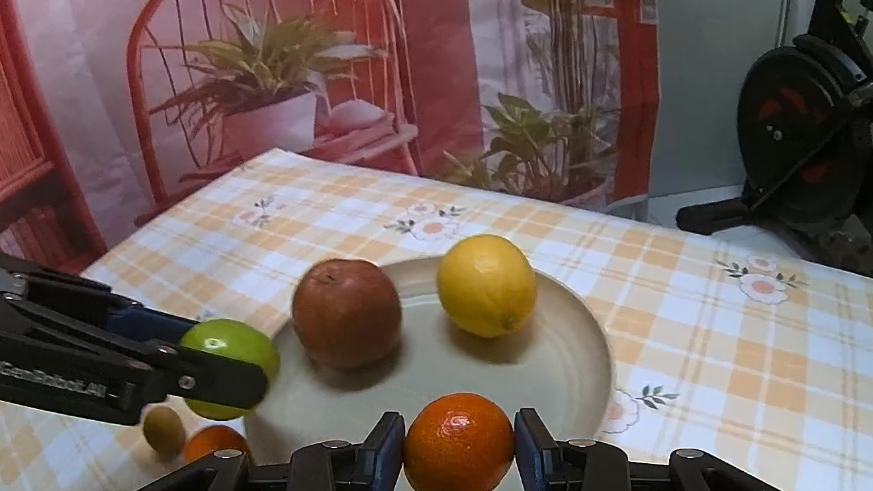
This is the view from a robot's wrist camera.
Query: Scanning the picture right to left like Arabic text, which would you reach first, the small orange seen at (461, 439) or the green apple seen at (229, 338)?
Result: the small orange
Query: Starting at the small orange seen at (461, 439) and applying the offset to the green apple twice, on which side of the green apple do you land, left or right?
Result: left
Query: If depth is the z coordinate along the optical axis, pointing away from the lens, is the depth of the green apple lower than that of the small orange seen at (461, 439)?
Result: no
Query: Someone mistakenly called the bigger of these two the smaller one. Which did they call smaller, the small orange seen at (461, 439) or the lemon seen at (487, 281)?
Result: the lemon
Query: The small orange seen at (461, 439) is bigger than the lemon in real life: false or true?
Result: false
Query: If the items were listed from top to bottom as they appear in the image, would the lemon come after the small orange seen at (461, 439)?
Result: no
